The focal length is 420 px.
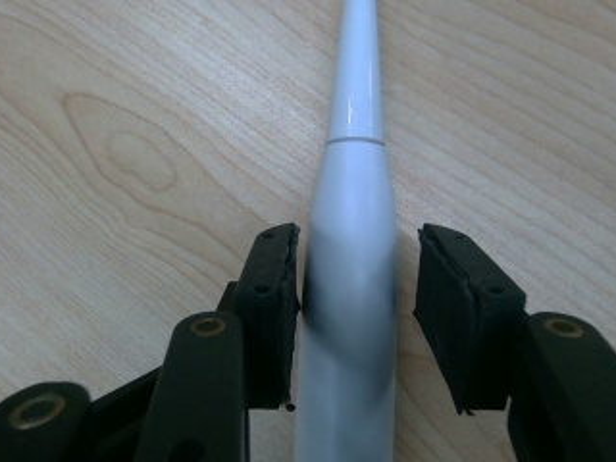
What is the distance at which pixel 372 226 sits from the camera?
0.089 meters

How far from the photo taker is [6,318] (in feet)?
0.424

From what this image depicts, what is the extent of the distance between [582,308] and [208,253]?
0.356ft

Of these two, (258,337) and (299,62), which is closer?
(258,337)

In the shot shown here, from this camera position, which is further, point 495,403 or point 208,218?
point 208,218

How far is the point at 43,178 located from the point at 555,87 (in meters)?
0.156

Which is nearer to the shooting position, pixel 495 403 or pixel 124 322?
pixel 495 403

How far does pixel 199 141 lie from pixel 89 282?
5.4cm

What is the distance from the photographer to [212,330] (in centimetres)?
6.9

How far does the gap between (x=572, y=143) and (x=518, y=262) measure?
38mm

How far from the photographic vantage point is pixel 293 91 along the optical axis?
0.412 feet

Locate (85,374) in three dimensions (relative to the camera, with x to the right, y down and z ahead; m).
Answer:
(-0.066, 0.043, 0.126)

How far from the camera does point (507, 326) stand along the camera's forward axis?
68 mm

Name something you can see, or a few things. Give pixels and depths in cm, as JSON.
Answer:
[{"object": "white electric toothbrush", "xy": [353, 251], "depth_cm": 8.8}, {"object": "table", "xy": [60, 145], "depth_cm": 13.1}]

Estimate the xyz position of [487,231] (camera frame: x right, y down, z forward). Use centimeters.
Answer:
(5.2, 0.0, 11.9)

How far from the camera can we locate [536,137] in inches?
4.67

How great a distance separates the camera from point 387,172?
0.310ft

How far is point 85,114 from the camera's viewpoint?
5.15 inches
